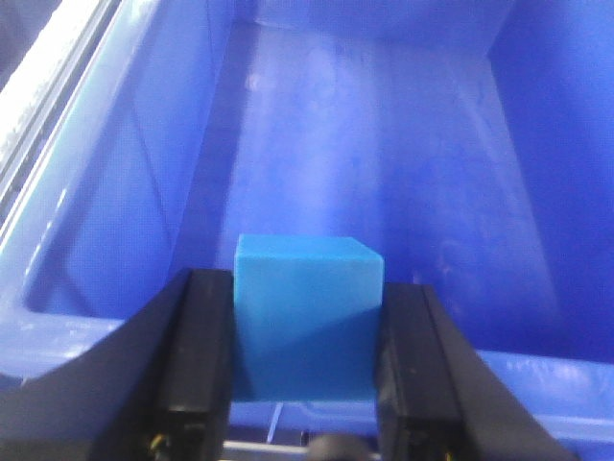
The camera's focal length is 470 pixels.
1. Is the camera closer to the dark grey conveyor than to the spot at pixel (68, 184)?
I can't tell, because I don't see any dark grey conveyor.
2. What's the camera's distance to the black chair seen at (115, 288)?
I can't find the black chair in this picture.
3. Give a pixel on the blue block, and its distance along the optical axis in inches.
(307, 317), 4.0 in
4. Which is the more distant of the spot at pixel (179, 240) and the blue bin seen at (384, 143)?
The blue bin seen at (384, 143).
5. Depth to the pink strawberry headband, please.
I don't see the pink strawberry headband anywhere in the frame.
